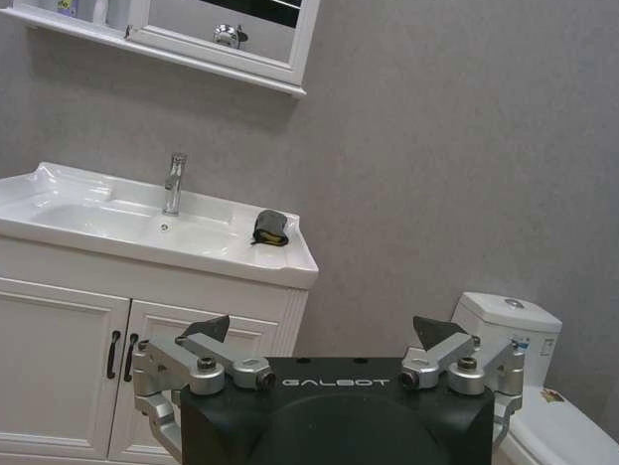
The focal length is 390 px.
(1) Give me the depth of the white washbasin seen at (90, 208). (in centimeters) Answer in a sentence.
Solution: The range from the camera to the white washbasin seen at (90, 208) is 108.0 centimeters.
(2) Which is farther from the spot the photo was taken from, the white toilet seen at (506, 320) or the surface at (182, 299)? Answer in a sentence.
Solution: Of the pair the white toilet seen at (506, 320) and the surface at (182, 299), the one farther out is the white toilet seen at (506, 320).
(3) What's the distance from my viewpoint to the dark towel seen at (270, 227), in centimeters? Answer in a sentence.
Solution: Along the camera's viewing axis, the dark towel seen at (270, 227) is 114.1 centimeters out.
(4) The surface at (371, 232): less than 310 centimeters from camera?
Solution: yes
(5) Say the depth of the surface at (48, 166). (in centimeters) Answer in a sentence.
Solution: The estimated depth of the surface at (48, 166) from the camera is 112.9 centimeters.
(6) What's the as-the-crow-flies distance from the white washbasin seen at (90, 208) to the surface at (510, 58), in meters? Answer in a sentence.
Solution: The segment joining the white washbasin seen at (90, 208) and the surface at (510, 58) has a length of 1.374 meters.
